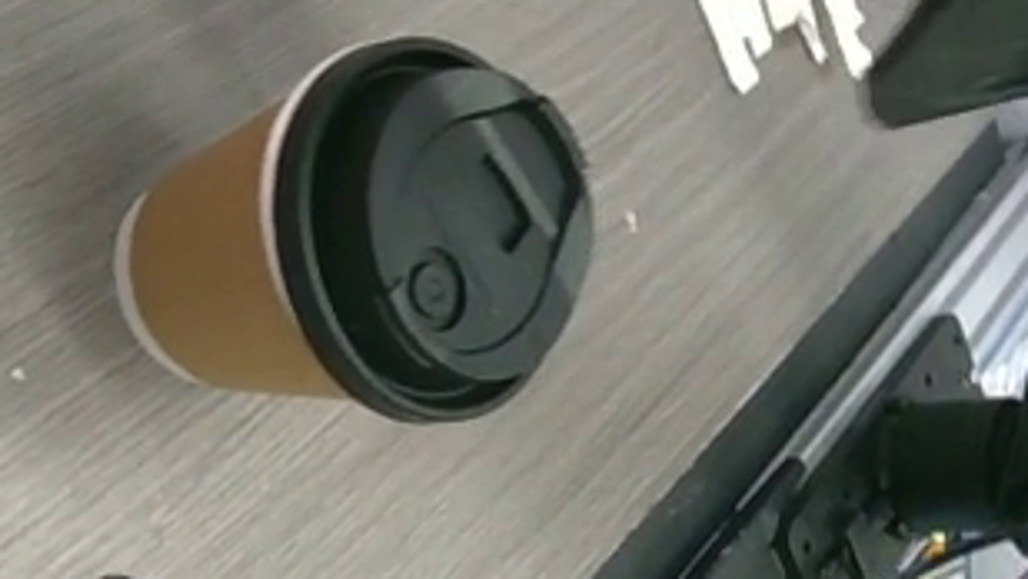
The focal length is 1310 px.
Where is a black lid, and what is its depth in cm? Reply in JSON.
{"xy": [434, 217], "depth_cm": 28.7}
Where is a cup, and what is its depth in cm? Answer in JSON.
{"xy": [377, 251], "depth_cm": 27.4}
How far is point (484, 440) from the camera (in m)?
0.446
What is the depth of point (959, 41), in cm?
24.1
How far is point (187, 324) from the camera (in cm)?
32.3
